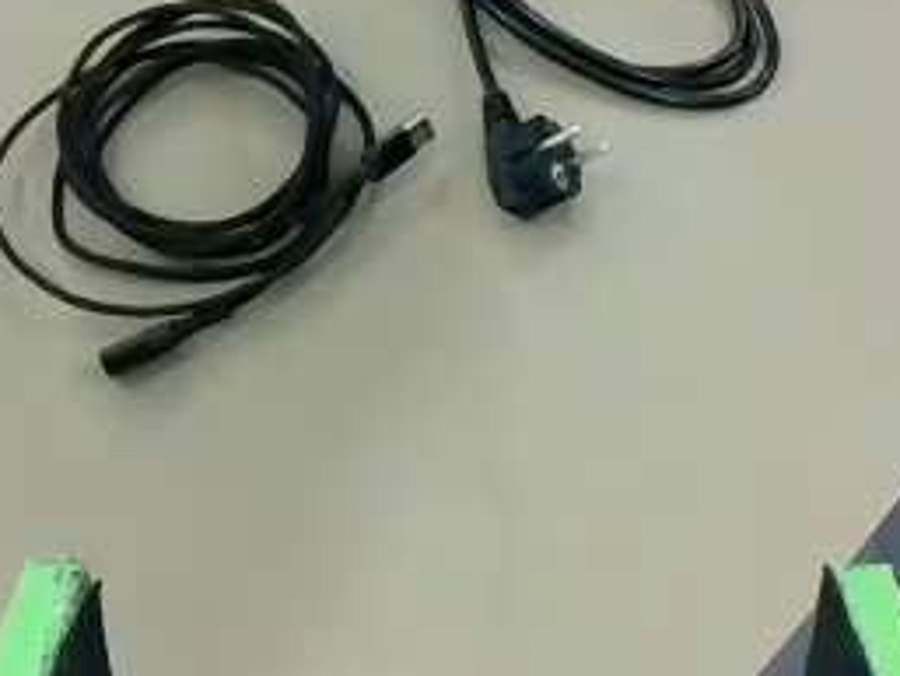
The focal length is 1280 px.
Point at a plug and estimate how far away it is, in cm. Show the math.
Position in the image: (537, 155)
Edges: (484, 144), (579, 187)
Apparent span = sqrt((579 - 484)**2 + (187 - 144)**2) = 104 px
Real span ~ 4.3 cm
Depth = focal length * real span / apparent span = 1280 * 4.3 / 104 = 52.9 cm
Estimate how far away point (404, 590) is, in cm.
44.7
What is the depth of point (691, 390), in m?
0.485
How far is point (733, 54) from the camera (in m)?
0.555
